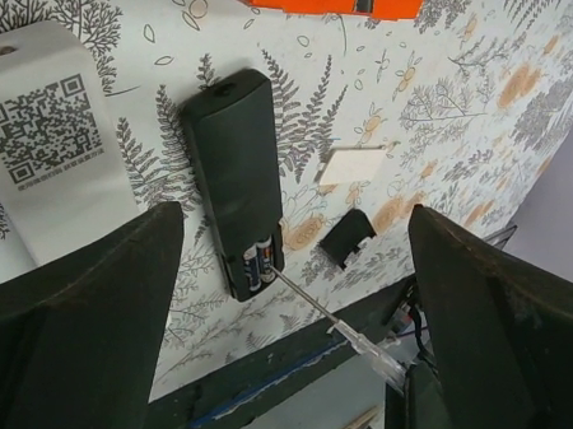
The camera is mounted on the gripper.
- If the gripper shifted slightly left, as seen from its camera, would its distance to the white remote become smaller or larger?
A: larger
B: smaller
- B
- Taking x as the pixel column, increasing rightward, which object would argmax over x return: the battery at (250, 257) or the white remote?
A: the white remote
B: the battery
- B
